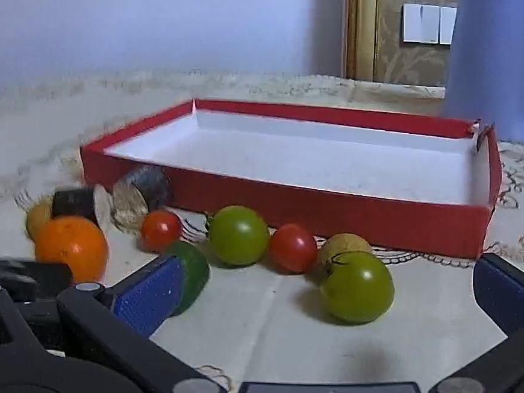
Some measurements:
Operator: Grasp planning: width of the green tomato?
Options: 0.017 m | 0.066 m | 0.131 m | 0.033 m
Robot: 0.033 m
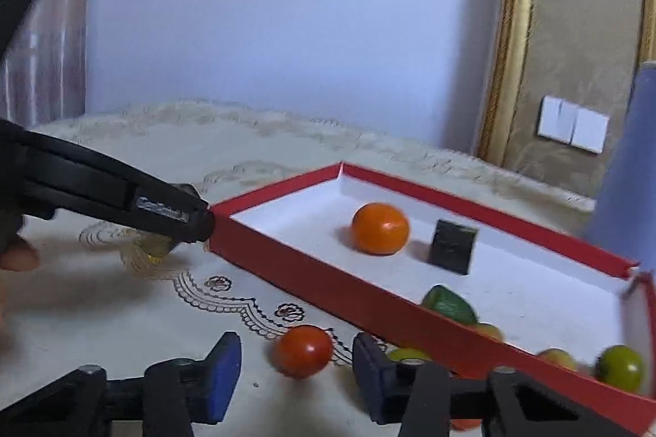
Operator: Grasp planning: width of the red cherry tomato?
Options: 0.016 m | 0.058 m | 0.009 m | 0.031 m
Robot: 0.031 m
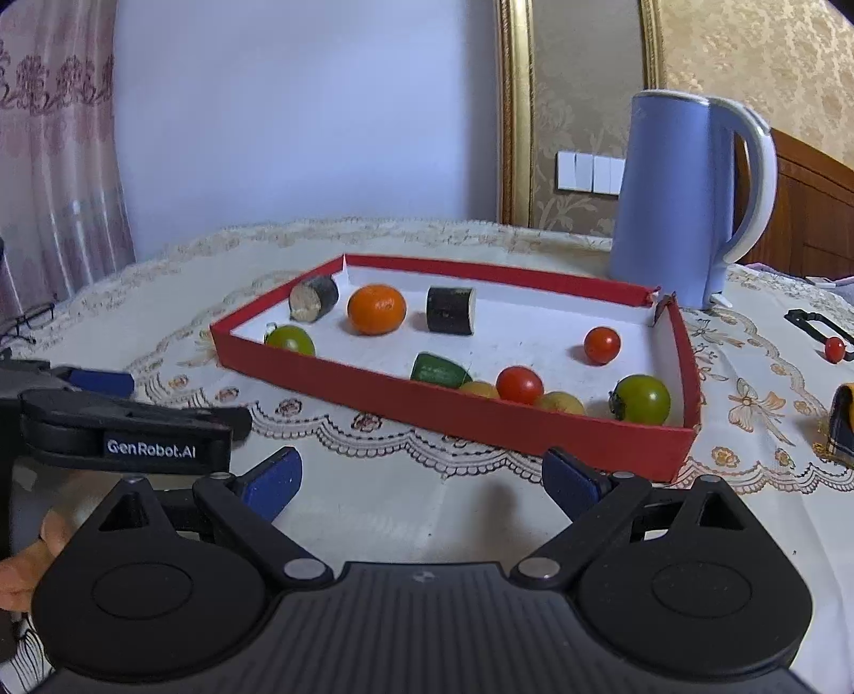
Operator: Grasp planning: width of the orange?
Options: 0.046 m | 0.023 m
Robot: 0.046 m
